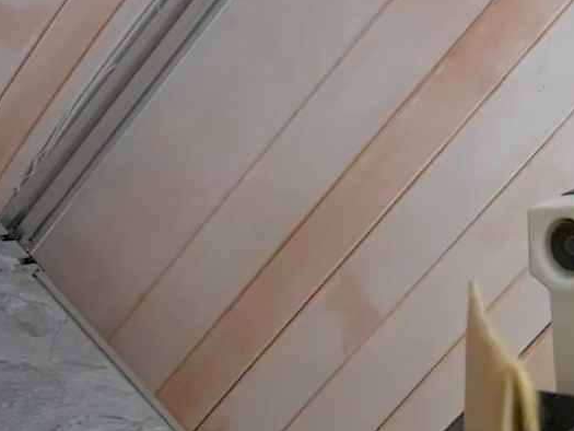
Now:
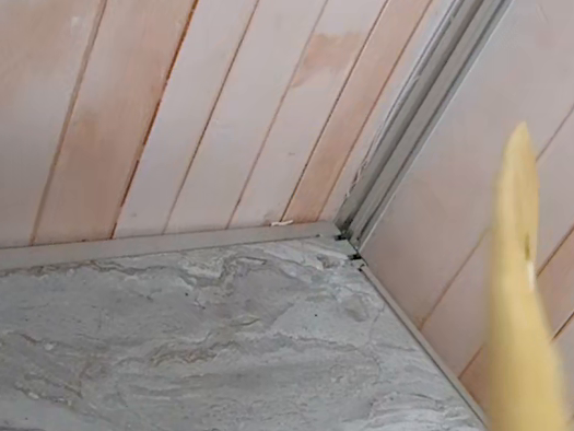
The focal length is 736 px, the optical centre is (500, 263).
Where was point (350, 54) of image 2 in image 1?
[30, 31]
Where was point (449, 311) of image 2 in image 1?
[146, 321]
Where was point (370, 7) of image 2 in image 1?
out of view
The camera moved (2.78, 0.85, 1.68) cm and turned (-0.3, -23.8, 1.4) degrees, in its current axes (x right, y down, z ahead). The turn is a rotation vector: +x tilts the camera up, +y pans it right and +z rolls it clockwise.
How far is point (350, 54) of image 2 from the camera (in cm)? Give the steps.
Match in image 1: (30, 31)
Lens distortion: small, but non-square pixels can throw off triangulation
Depth: about 69.3 cm
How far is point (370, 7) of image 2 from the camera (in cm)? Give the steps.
Match in image 1: out of view, so can't triangulate
Depth: about 66.9 cm
